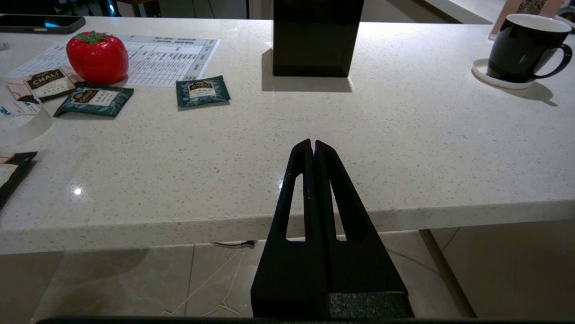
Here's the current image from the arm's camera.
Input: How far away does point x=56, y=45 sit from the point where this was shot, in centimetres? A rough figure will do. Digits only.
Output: 55
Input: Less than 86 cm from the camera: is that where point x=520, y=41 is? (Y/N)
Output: Y
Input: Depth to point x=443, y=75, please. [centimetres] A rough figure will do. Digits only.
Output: 55
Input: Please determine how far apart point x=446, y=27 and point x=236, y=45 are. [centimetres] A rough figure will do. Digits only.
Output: 55
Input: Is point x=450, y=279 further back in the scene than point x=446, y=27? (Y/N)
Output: Y
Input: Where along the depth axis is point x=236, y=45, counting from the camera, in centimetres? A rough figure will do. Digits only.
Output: 61
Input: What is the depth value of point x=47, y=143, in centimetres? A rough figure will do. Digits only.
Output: 35
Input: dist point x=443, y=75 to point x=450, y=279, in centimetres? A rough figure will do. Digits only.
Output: 92
